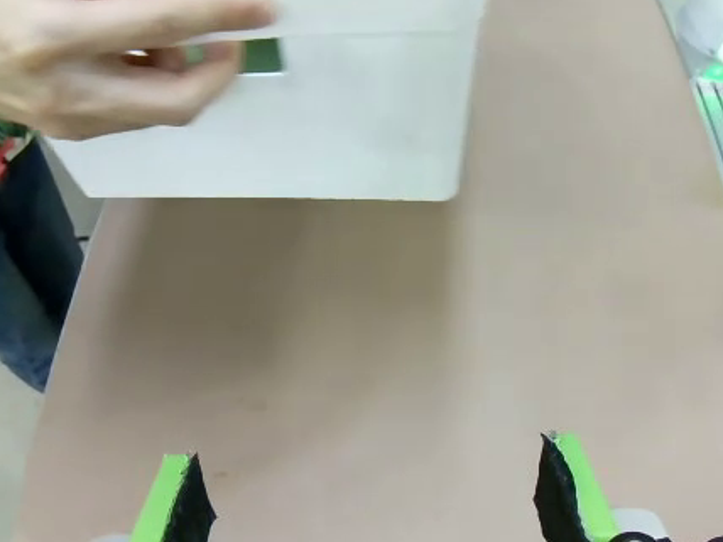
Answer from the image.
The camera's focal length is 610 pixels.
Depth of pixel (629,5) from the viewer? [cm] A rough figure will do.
67
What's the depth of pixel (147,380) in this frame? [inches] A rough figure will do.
19
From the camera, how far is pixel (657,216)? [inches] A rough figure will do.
20
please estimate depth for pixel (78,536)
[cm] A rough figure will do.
41
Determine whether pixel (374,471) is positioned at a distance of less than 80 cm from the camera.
yes
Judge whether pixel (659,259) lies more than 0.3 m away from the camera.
yes
